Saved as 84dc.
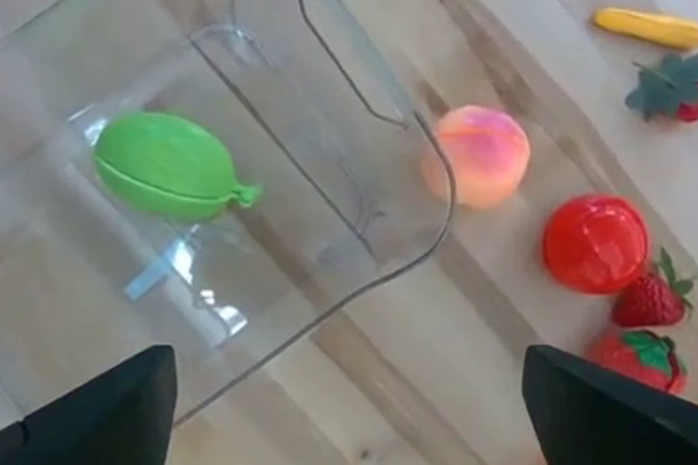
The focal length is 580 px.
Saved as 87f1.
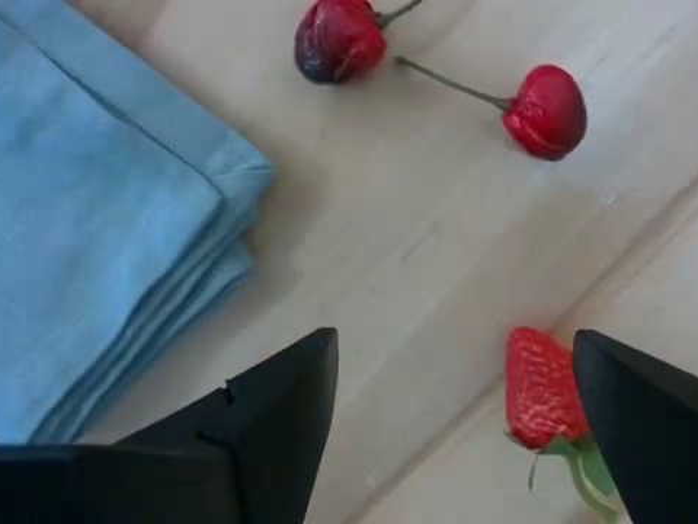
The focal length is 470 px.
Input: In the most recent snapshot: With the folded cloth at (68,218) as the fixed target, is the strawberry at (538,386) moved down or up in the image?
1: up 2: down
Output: 1
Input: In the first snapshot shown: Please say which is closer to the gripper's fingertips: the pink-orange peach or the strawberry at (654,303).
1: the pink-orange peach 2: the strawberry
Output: 1
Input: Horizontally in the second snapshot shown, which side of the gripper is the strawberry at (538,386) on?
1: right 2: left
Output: 1
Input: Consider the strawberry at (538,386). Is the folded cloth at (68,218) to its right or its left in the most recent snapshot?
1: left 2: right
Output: 1
